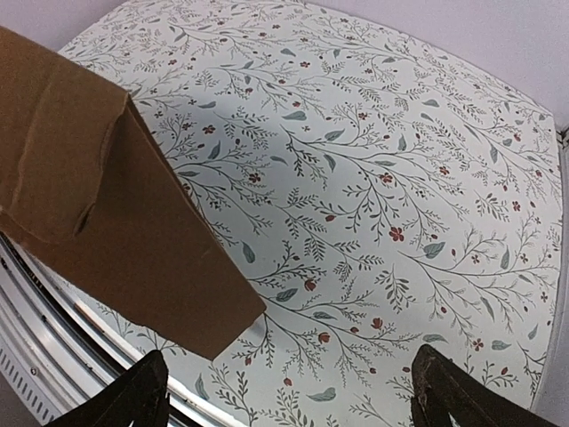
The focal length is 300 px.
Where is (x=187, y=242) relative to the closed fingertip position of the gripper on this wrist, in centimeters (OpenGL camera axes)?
(-4.7, 3.8, -4.3)

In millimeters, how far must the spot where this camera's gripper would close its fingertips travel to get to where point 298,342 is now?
202

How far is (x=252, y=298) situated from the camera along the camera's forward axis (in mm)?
217

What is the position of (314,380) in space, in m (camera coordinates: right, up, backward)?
(0.028, -0.164, -0.263)

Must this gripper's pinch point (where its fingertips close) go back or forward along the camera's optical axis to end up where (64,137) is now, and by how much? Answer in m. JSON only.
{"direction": "back", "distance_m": 0.023}

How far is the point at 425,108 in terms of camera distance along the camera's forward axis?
0.424m

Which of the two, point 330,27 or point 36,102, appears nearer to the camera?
point 36,102

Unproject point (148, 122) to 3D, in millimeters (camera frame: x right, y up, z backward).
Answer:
(-205, 133, -408)

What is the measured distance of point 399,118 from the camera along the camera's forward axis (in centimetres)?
41.2

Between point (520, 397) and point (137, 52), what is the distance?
0.828 meters

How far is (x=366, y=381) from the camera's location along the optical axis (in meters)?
0.262

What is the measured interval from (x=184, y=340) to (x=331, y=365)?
158 millimetres

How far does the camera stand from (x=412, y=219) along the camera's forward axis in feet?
1.114

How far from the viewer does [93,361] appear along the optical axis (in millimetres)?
260

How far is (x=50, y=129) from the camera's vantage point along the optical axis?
66 mm

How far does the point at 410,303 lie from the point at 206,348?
212 mm

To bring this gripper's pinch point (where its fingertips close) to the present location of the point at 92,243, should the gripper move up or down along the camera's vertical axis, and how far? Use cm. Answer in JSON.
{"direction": "up", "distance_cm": 4.1}

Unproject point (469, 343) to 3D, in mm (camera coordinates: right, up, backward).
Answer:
(205, -147, -273)

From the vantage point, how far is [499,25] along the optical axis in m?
0.396

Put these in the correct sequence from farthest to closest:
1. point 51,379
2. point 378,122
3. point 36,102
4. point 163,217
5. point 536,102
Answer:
point 536,102
point 378,122
point 51,379
point 163,217
point 36,102

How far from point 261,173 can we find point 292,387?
0.243 meters

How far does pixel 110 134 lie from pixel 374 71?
1.571 ft

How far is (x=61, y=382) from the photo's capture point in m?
0.243

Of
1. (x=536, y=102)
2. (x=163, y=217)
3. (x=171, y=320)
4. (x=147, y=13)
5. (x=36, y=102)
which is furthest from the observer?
(x=147, y=13)

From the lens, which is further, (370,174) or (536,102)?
(536,102)

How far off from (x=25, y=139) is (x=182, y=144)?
340mm

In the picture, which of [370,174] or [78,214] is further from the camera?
[370,174]
